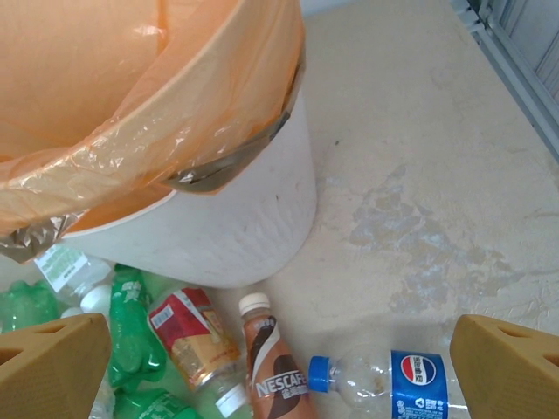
From the camera's viewpoint, would 'go right of the Pepsi bottle at x=393, y=380' be a good hint for finding the Nescafe bottle at x=278, y=375?
no
Hand placement for shoving the Pepsi bottle at x=393, y=380 toward the gripper: left or right side of it, from the camera's view?
right
